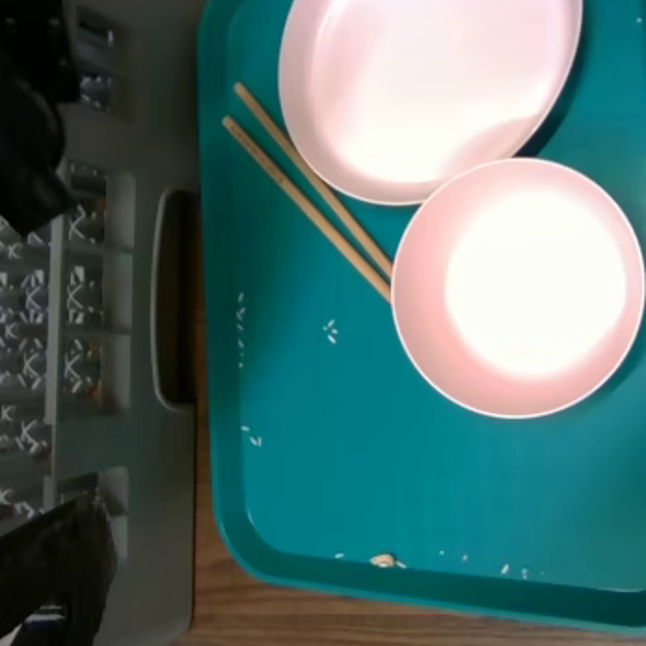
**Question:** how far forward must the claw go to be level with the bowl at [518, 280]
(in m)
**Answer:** 0.225 m

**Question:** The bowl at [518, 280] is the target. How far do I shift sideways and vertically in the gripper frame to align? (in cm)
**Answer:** right: 6.2 cm; down: 4.8 cm

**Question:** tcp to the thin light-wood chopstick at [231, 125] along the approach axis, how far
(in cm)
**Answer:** 36.0 cm

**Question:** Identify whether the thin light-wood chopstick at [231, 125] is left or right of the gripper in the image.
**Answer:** left

